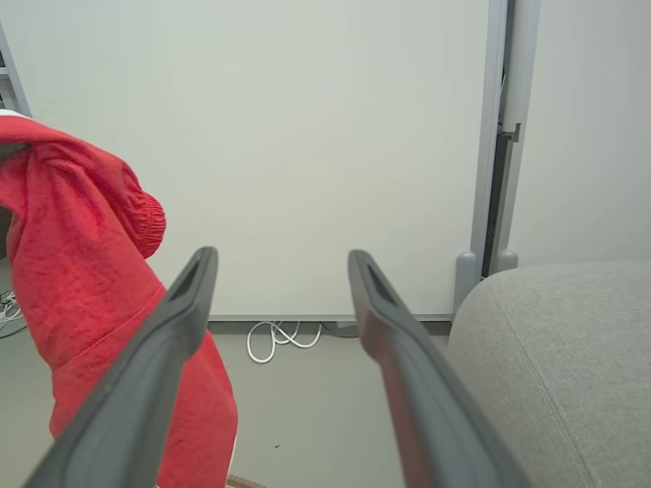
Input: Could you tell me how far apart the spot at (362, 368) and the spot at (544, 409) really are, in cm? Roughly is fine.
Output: 52 cm
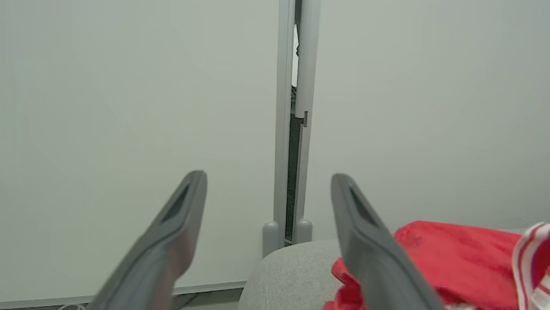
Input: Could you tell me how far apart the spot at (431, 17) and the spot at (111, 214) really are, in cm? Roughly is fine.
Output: 79 cm
